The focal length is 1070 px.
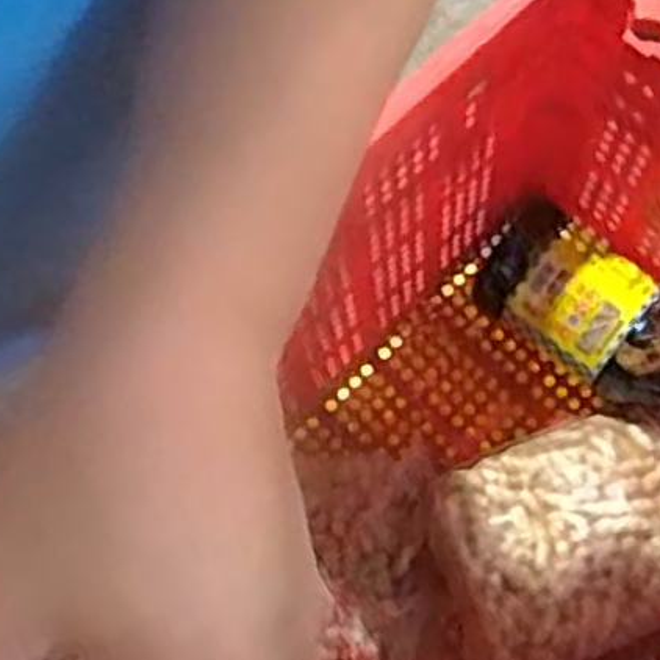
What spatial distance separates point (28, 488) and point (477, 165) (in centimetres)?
57.0

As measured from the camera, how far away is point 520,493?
79.0 centimetres

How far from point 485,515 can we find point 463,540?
0.101 ft

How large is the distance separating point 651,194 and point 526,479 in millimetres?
225

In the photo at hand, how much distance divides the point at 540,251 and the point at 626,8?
211 mm

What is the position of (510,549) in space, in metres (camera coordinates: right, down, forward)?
(0.130, 0.158, 0.773)

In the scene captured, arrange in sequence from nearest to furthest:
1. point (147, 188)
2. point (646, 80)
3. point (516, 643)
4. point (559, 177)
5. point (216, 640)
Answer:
point (216, 640)
point (147, 188)
point (646, 80)
point (516, 643)
point (559, 177)

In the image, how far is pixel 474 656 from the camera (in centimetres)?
74.7

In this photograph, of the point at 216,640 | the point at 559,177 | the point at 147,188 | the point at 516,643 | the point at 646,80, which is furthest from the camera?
the point at 559,177

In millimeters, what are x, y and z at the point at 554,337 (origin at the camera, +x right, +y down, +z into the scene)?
(169, 5, 806)

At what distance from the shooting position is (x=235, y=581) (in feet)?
0.784

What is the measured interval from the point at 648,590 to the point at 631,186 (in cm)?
28.6

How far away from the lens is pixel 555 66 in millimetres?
739

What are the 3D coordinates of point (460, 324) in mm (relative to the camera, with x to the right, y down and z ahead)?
(108, -5, 886)

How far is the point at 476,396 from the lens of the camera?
0.871 m

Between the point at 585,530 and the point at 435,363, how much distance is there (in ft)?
0.603

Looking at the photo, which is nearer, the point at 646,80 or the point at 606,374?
the point at 646,80

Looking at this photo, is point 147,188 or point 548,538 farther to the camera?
point 548,538

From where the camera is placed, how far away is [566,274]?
2.601 ft

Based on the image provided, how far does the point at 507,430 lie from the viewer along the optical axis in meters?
0.860

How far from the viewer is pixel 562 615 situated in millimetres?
748

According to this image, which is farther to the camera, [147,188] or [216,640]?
[147,188]

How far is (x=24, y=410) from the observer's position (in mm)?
248
